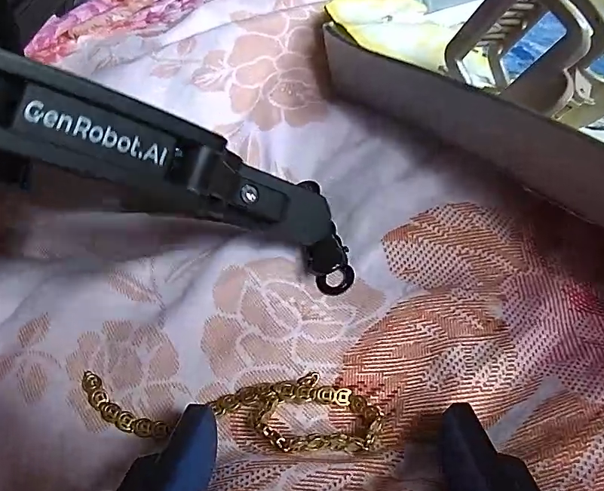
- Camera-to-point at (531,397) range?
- 0.102m, roughly.
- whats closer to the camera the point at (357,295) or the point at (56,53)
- That would be the point at (357,295).
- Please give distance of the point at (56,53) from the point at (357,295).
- That's roughly 0.268m.
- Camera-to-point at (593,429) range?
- Roughly 0.084m.
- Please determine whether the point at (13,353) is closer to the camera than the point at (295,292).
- yep
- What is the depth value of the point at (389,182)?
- Its depth is about 0.169m.
